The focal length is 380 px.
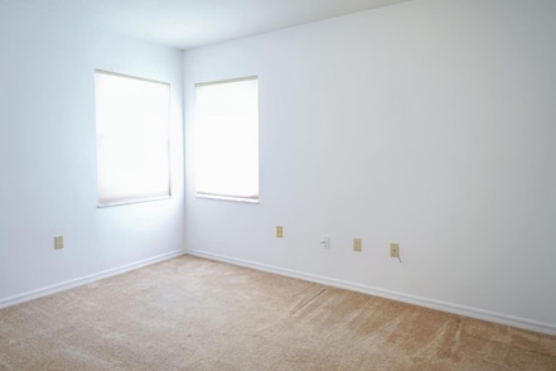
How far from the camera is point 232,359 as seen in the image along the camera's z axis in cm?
234

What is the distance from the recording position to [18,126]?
3037mm

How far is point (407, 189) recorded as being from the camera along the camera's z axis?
3146 millimetres

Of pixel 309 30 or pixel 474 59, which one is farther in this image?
pixel 309 30

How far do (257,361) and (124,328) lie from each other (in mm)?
1044

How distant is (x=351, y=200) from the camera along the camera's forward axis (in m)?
3.44

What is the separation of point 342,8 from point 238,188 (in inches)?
82.1

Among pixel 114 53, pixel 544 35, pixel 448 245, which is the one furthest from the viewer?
pixel 114 53

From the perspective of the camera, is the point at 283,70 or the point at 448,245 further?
the point at 283,70

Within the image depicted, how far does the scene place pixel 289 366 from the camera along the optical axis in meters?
2.27

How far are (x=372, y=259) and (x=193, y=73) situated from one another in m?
2.84

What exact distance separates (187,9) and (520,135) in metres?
2.71

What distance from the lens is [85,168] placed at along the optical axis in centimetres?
357

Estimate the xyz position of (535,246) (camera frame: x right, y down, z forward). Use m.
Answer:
(1.76, 0.42, 2.69)

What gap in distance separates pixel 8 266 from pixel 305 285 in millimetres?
2518

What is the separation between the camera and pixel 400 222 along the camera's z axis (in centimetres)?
320

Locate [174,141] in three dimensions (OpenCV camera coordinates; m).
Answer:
(-1.23, -0.52, 4.46)

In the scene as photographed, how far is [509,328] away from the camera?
9.01ft

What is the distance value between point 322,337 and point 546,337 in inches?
58.5

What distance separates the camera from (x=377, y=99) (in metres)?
3.22

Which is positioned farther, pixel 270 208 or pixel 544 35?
pixel 270 208

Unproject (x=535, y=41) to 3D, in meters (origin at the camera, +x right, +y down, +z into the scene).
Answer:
(1.73, -0.97, 2.59)

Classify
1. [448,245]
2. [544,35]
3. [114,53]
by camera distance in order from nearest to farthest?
[544,35] → [448,245] → [114,53]
